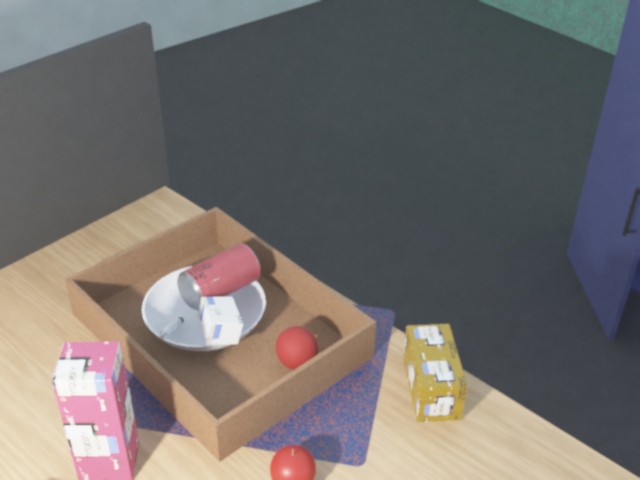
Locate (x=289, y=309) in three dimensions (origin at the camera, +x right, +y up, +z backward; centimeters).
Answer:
(-5.1, -11.5, -137.7)

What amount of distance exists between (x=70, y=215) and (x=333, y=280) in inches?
45.19

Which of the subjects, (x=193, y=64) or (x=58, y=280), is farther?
(x=193, y=64)

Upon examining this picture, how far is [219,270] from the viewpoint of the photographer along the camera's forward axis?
128.6cm

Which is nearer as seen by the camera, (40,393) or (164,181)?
(40,393)

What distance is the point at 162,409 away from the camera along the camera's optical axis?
1.208 metres

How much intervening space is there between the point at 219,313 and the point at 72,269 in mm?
369

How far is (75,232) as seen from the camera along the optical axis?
60.74 inches

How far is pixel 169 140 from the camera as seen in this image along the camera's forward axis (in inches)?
125.34

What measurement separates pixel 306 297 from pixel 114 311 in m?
0.318

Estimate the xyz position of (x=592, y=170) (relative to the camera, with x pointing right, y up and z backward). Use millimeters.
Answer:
(796, 203, -2422)

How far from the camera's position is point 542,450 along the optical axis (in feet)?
3.800

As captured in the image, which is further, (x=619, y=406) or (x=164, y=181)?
(x=619, y=406)

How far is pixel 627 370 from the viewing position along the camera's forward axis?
2.255 metres

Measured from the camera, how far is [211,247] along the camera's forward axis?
4.943 ft

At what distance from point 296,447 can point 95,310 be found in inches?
15.58

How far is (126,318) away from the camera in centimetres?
135.5
